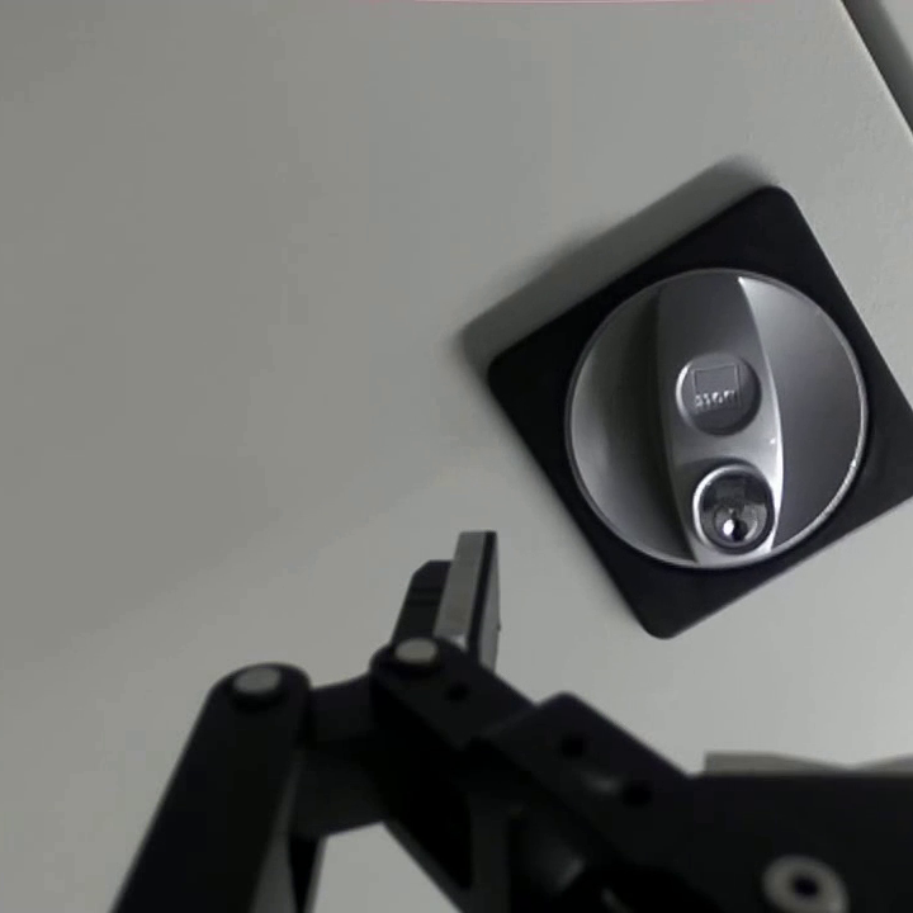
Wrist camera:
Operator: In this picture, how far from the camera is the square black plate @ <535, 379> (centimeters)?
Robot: 21.6 cm
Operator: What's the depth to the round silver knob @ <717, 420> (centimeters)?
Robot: 20.6 cm
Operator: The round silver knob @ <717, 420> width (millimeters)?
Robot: 74 mm
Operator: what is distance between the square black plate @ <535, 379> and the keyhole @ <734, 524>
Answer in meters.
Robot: 0.060 m
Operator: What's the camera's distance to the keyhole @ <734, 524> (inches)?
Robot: 8.3 in
